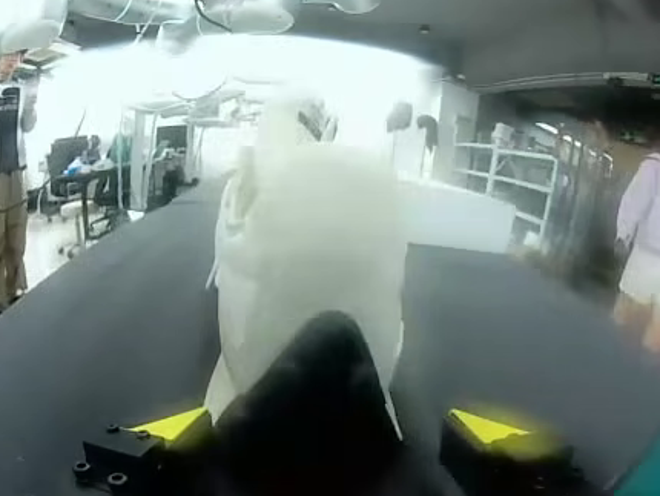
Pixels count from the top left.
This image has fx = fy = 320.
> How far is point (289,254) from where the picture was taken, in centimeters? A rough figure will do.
11
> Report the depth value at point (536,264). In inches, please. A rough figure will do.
117
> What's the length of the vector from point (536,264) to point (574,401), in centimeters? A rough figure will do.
346
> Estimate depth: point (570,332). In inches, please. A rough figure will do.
10
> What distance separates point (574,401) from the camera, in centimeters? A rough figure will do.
16
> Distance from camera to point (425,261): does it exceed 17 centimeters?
Yes
